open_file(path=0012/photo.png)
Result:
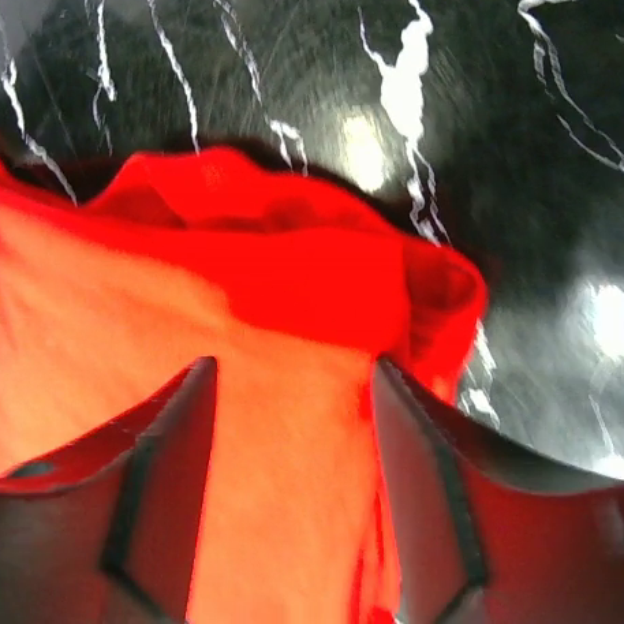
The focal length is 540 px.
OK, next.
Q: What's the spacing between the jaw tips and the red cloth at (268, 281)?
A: 2.7 cm.
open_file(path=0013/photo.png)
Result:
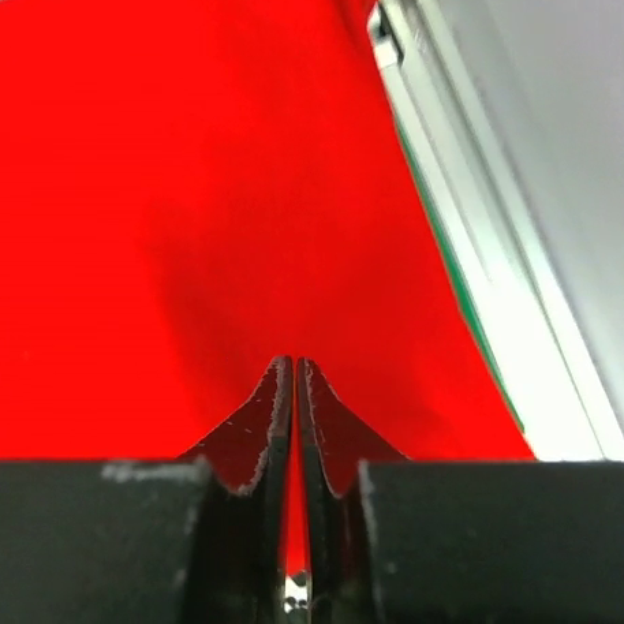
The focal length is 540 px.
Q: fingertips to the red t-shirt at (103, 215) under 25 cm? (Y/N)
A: Y.
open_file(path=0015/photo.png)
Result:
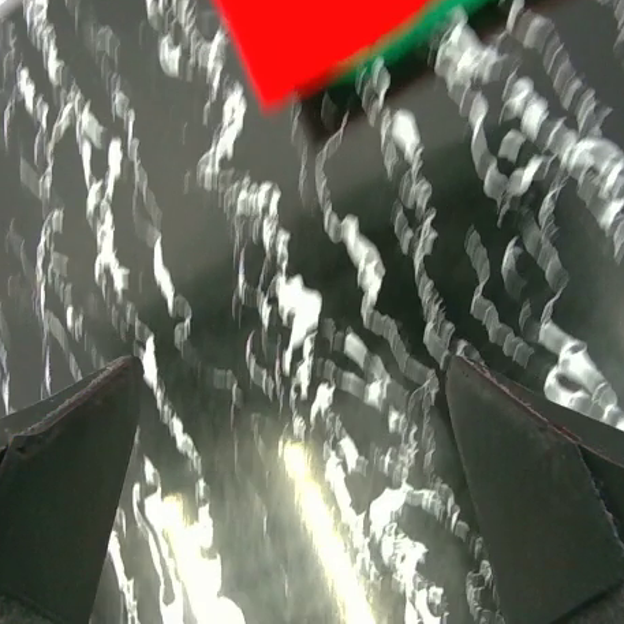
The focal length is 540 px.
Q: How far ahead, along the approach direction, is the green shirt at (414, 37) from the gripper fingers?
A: 25.6 cm.
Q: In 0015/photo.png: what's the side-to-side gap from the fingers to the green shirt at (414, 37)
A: 7.4 cm to the right.
